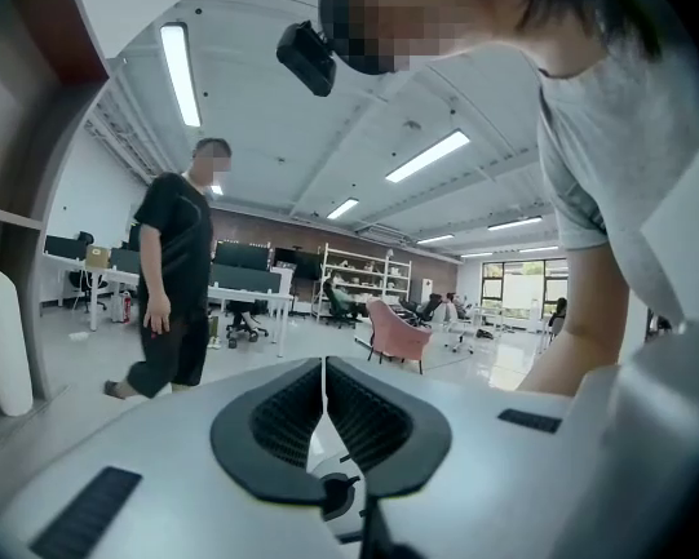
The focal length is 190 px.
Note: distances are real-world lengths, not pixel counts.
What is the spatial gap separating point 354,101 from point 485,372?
12.541 ft

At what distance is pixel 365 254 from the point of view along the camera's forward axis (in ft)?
17.261

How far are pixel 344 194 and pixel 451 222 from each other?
3.006m

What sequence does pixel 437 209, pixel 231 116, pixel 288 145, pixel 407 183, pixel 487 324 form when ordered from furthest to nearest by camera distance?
1. pixel 487 324
2. pixel 437 209
3. pixel 407 183
4. pixel 288 145
5. pixel 231 116

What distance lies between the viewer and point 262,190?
3.835m

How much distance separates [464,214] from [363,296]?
10.677 feet

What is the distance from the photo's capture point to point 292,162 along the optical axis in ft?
9.477

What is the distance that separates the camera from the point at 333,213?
4.410 meters

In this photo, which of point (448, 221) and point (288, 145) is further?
point (448, 221)

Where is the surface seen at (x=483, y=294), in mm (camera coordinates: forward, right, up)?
(5188, 3936, -485)

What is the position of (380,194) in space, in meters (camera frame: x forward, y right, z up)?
(3.899, 0.687, 1.804)

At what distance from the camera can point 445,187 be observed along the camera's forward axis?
10.697 ft

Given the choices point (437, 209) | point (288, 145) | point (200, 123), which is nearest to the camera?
point (200, 123)

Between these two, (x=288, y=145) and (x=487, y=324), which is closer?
(x=288, y=145)

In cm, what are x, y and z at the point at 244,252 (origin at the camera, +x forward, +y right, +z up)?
(205.2, -122.5, 31.4)

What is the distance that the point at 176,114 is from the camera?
1445mm

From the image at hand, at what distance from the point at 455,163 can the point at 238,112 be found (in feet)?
10.526

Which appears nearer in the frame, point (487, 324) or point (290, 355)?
point (290, 355)

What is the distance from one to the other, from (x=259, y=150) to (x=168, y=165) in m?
2.070

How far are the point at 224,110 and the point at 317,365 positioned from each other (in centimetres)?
309.0

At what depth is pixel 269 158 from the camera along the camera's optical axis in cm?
275.5

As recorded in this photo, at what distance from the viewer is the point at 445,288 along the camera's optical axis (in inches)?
218.40

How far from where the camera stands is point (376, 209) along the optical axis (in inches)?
184.31
